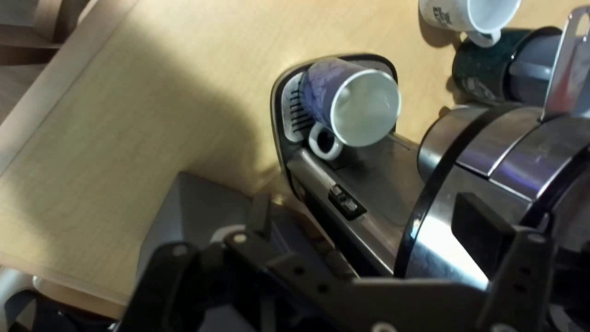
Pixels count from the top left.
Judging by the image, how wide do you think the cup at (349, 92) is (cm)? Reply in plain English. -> For the cup at (349, 92), the width is 10.0 cm.
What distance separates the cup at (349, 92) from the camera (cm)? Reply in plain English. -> The camera sees the cup at (349, 92) at a depth of 33.2 cm.
